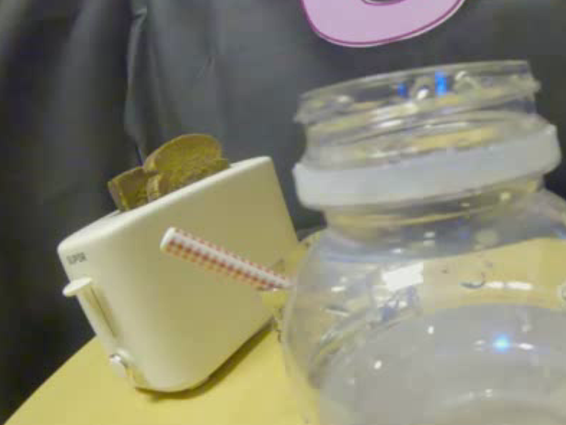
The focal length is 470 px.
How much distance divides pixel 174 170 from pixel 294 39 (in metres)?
0.40

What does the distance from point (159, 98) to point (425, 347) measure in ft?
3.04

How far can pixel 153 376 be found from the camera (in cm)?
36.8

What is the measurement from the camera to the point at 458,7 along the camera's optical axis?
1.826 ft

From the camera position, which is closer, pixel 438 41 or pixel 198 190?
pixel 198 190

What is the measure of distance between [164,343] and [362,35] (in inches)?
20.86

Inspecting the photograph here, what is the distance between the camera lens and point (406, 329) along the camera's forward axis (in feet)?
0.22

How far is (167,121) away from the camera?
2.984ft

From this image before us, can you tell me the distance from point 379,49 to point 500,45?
6.68 inches

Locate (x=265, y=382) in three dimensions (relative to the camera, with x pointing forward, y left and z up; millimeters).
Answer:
(352, 20, -146)

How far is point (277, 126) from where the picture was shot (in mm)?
781

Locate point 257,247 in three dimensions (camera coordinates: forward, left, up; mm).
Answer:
(443, 24, -35)

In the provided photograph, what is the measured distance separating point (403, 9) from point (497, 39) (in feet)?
0.47

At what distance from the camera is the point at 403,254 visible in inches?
2.80

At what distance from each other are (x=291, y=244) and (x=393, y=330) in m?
0.42

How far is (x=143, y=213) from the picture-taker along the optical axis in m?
0.35

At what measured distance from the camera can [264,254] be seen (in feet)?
1.48

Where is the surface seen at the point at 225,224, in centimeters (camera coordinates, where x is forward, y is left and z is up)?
(41.4, 5.0, -0.9)

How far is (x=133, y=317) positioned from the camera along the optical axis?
0.35m
